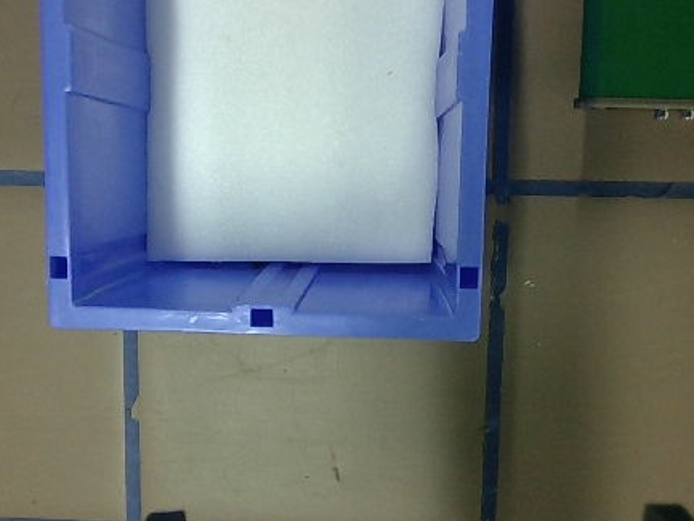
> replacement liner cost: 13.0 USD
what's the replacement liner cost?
13.0 USD
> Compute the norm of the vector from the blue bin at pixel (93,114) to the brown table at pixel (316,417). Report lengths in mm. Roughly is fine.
241 millimetres
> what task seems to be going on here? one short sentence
Unclear, but it may be a pick or place job at the lined bin.
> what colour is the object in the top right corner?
Mostly green
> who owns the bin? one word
Unknown
